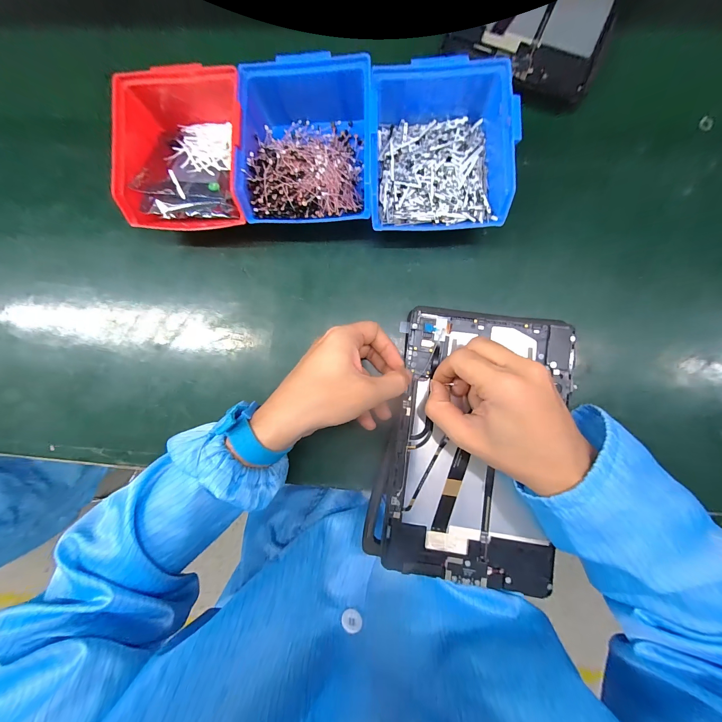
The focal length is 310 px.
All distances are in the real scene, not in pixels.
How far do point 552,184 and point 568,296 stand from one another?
12.1cm

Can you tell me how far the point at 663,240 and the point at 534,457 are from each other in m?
0.266

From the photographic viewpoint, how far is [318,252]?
0.335m

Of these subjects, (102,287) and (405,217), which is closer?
(405,217)

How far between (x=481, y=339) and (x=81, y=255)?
441 mm

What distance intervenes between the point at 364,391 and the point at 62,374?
0.344m

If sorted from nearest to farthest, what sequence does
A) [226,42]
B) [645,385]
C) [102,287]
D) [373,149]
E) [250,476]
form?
1. [250,476]
2. [373,149]
3. [645,385]
4. [102,287]
5. [226,42]

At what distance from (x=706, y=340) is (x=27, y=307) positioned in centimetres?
70.9

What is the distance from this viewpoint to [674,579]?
0.706ft

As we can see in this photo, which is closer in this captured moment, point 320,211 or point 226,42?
point 320,211

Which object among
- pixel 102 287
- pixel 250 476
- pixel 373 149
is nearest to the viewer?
pixel 250 476

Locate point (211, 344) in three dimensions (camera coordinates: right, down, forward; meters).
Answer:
(-0.162, -0.018, 0.334)

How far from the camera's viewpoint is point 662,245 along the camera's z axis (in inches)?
11.86

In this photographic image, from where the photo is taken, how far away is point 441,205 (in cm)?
30.5

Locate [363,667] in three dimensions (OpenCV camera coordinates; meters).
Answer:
(0.002, 0.262, 0.264)

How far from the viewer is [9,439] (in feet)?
1.125

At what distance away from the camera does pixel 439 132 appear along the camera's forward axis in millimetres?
316

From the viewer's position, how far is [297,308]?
0.335m

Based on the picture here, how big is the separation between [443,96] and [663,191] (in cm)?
24.0

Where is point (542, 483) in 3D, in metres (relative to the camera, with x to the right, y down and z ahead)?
(0.130, 0.087, 0.220)

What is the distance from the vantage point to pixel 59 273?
34.9 cm

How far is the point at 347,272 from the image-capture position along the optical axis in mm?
333

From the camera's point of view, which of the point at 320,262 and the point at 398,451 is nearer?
the point at 398,451
